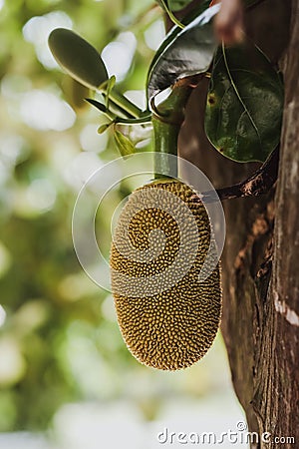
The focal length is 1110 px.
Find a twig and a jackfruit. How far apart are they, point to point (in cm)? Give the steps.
Twig: pixel (249, 184), depth ≈ 103.8 cm
Jackfruit: pixel (151, 282), depth ≈ 106.1 cm
Difference across the image ≈ 13.0 cm
Depth difference = 106.1 - 103.8 = 2.3 cm
Distance = √(difference across the image² + depth difference²) = √(13.0² + 2.3²) = 13.2 cm
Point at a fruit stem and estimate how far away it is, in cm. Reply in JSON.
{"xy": [169, 126], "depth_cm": 114.0}
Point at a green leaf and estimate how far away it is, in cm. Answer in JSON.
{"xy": [244, 104], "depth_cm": 105.7}
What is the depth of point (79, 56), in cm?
117.1
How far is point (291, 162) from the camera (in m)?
0.844
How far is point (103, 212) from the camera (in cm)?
149.4
